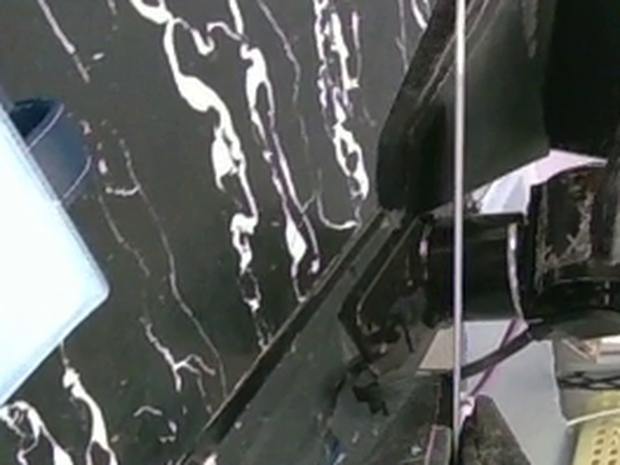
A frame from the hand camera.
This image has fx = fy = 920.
Find the distance between the spot at (459, 149) and the camera. Measure in cm.
15.4 cm
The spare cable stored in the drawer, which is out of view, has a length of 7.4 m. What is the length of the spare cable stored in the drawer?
The spare cable stored in the drawer is 7.4 m long.
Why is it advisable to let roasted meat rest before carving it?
Resting allows the juices to redistribute through the meat, so that less liquid is lost when it is carved.
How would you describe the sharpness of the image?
The image is somewhat soft and blurry, with limited fine detail.
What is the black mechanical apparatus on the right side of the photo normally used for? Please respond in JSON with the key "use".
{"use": "gripping and manipulating objects as part of a robot or hand-held gripper"}
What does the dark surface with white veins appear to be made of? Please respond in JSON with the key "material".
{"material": "black marble or a marble-patterned imitation"}
